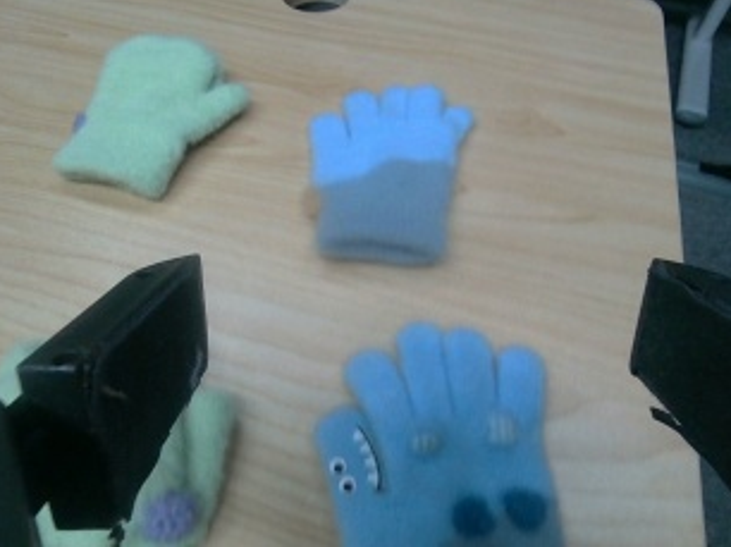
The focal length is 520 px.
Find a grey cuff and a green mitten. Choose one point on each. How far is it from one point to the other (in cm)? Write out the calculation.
Grey cuff: pixel (390, 173), depth ~ 25.4 cm
Green mitten: pixel (149, 111), depth ~ 27.0 cm
Gap in the image plane ~ 13.0 cm
Depth gap = 27.0 - 25.4 = 1.6 cm
Straight-line distance = sqrt(gap in the image plane**2 + depth gap**2) = sqrt(13.0**2 + 1.6**2) = 13.1 cm
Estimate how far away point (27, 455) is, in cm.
6.0
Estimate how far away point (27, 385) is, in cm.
6.0
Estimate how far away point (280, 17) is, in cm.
36.5
